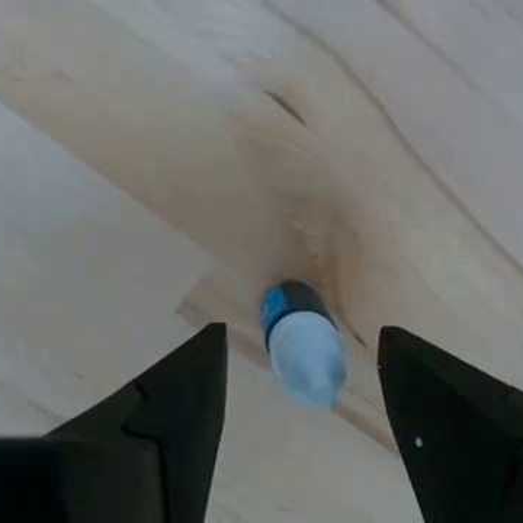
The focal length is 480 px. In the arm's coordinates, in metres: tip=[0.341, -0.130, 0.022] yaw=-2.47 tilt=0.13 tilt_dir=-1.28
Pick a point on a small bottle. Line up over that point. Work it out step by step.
Small bottle: pixel (302, 342)
Spot straight below the gripper: (307, 344)
Offset right in the image: about -0.001 m
Offset up in the image: about 0.000 m
Image right, in the arm's axes = (cos(yaw), sin(yaw)) = (cos(-2.47), sin(-2.47)) = (-0.783, -0.622)
Image up, in the arm's axes = (-sin(yaw), cos(yaw)) = (0.622, -0.783)
Move = offset right * image right + offset up * image up = -0.001 * (-0.783, -0.622) + 0.000 * (0.622, -0.783) = (0.001, 0.001) m
New position = tip + move = (0.341, -0.130) + (0.001, 0.001) = (0.342, -0.129) m
Length of the move = sqrt(0.001^2 + 0.001^2) = 0.001 m
Lined up before moving (within 0.02 m)? 0.001 < 0.02, so yes
